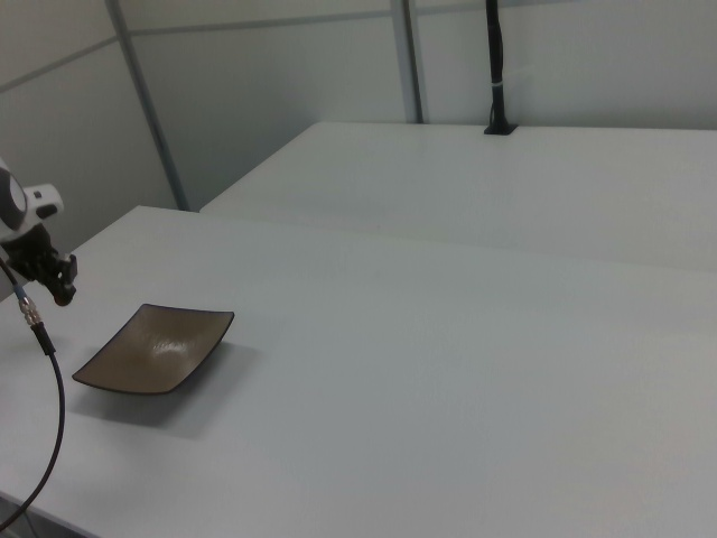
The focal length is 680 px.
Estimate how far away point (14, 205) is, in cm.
101.6
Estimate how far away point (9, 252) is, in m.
1.16
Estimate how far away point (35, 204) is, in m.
1.13
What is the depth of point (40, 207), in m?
1.13
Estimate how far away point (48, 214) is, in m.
1.15
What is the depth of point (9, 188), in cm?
101.6
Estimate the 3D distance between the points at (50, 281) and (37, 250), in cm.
11.9
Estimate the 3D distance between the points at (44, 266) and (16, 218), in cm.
20.1
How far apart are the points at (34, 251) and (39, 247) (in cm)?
1.2
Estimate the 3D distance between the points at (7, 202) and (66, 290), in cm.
29.5
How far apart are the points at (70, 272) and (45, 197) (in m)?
0.14
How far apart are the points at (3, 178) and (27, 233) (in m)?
0.15
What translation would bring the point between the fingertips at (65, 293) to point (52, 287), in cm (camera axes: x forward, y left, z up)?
-1.5, 1.9, 1.1
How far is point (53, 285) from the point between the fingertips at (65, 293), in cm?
2.6
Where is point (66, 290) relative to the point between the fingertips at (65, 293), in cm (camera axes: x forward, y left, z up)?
-2.7, -1.4, 0.5
